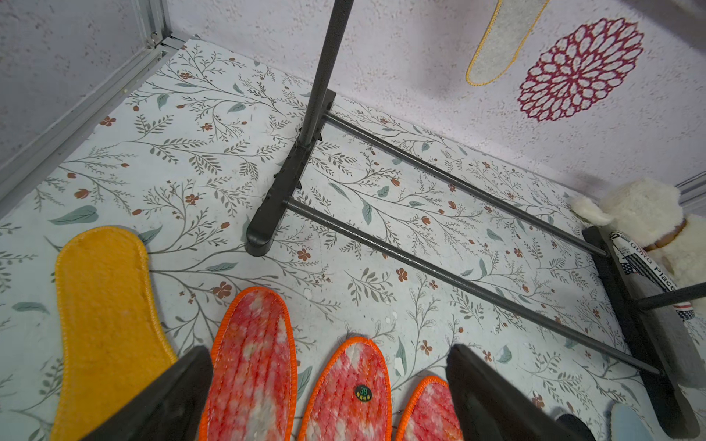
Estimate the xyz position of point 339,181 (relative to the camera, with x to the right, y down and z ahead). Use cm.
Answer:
(0.5, -5.0, 35.8)

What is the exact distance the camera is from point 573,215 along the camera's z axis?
19.33 inches

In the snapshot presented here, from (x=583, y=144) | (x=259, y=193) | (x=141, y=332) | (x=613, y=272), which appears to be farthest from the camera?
(x=583, y=144)

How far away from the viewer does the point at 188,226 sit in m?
0.26

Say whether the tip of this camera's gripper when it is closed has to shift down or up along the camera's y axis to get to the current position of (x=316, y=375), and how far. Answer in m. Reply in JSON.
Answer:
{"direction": "down", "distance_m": 0.085}

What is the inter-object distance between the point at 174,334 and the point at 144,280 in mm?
53

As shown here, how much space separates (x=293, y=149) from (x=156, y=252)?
194mm

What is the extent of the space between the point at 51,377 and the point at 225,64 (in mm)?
435

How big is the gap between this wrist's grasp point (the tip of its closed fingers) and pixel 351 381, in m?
0.16

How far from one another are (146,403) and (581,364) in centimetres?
46.0

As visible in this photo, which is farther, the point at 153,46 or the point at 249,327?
the point at 153,46

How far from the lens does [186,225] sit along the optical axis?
262mm

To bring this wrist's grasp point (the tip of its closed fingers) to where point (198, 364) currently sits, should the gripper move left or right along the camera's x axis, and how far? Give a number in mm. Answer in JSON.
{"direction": "left", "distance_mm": 44}

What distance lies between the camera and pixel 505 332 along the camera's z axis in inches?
12.09

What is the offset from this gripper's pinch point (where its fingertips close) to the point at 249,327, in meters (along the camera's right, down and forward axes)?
(-0.078, 0.042, 0.126)

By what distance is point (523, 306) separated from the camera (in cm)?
33.7

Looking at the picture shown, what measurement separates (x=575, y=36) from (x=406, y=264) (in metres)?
0.45

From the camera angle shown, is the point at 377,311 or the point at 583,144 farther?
the point at 583,144

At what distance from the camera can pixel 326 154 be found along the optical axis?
1.245ft

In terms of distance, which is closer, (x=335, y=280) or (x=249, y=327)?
(x=249, y=327)

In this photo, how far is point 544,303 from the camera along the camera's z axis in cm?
35.0

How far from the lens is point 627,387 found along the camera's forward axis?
1.039ft

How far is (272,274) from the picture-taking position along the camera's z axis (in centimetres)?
26.2

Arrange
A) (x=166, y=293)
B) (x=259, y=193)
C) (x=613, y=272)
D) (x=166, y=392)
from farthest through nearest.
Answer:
(x=613, y=272) → (x=259, y=193) → (x=166, y=293) → (x=166, y=392)

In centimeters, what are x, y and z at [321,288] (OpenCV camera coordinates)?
(-1.6, 7.1, 26.9)

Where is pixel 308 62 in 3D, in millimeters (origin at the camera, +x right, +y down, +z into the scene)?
(-54, -286, 483)

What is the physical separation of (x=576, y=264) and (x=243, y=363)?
531 millimetres
